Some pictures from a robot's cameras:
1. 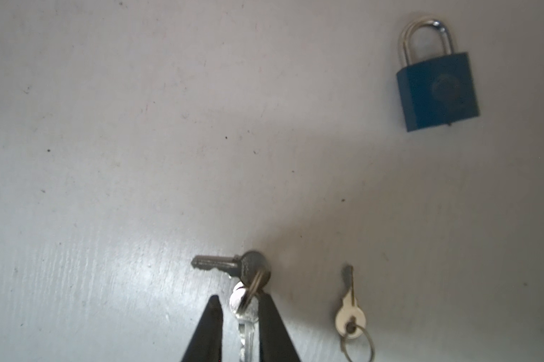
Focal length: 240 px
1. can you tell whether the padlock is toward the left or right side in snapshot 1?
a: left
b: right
b
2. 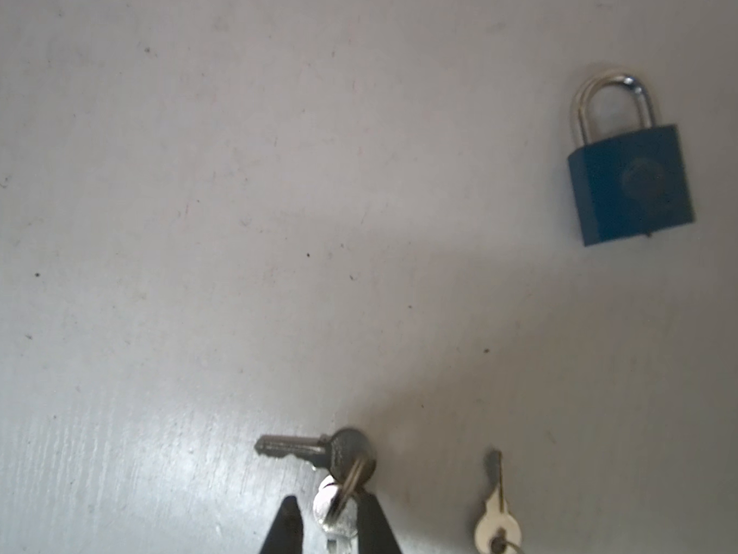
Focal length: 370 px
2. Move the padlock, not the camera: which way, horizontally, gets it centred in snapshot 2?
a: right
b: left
b
